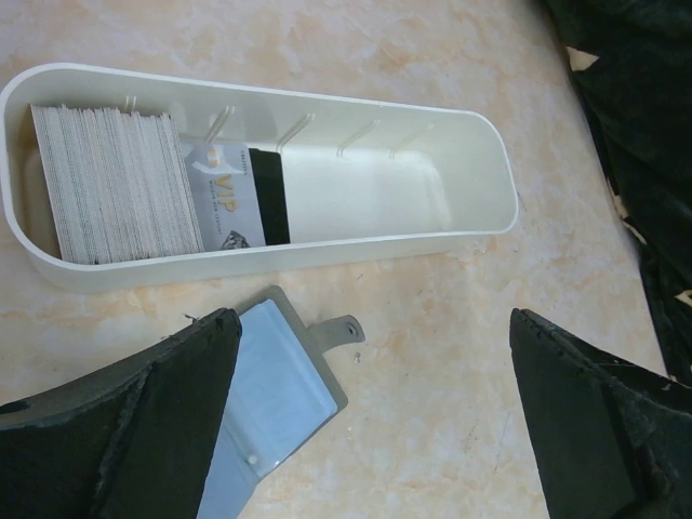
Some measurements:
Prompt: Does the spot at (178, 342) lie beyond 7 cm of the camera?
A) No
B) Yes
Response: B

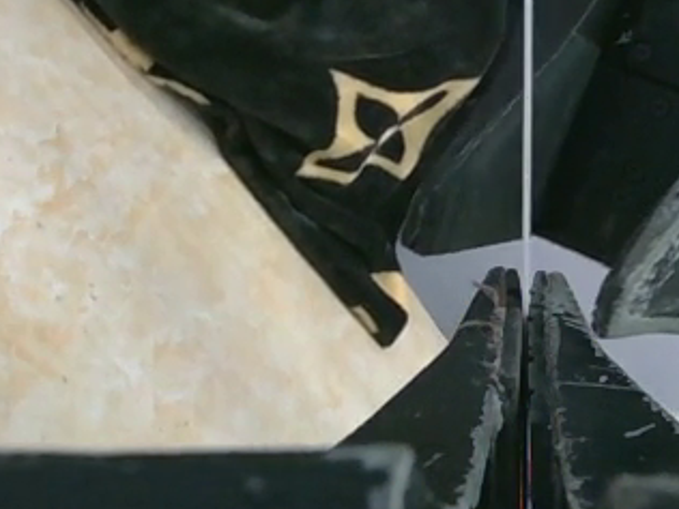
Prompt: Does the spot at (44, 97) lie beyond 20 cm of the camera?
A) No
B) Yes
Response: B

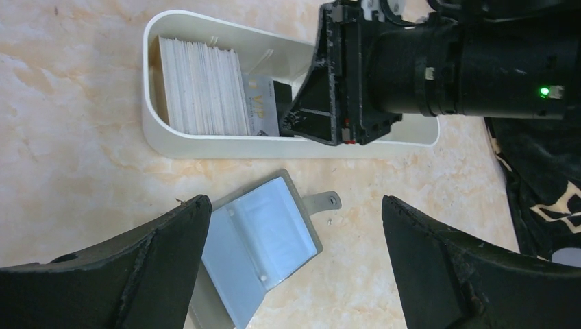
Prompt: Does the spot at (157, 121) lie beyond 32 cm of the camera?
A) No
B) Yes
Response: A

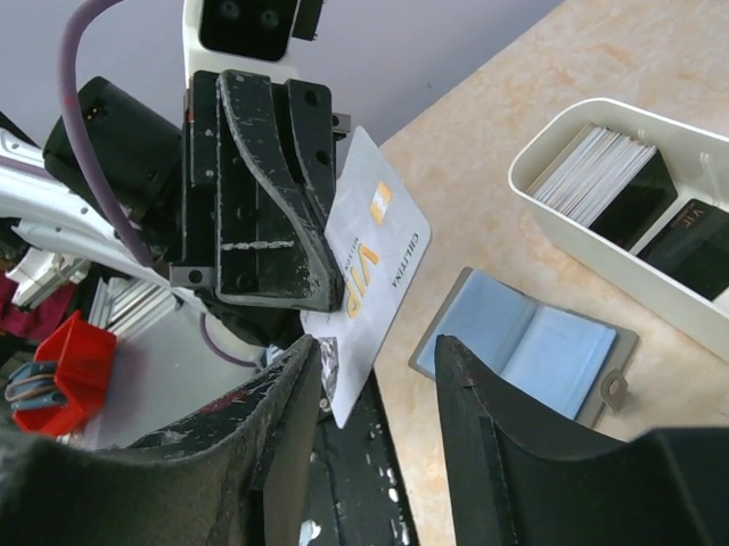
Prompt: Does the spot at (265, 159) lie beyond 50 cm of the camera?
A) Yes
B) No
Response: B

